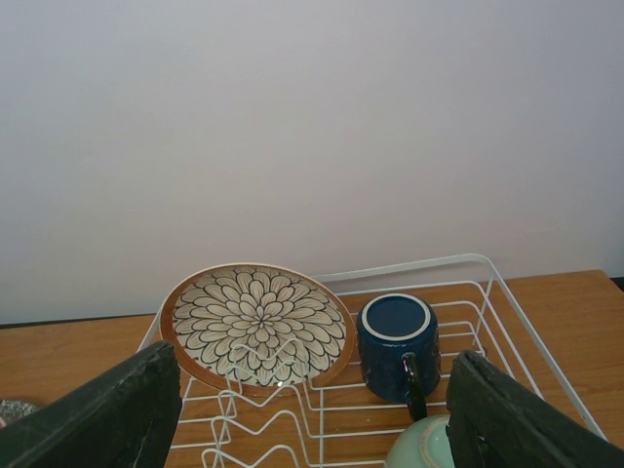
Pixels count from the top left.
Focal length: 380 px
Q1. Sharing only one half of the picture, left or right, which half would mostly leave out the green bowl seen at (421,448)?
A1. Left

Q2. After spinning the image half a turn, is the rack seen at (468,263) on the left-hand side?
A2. Yes

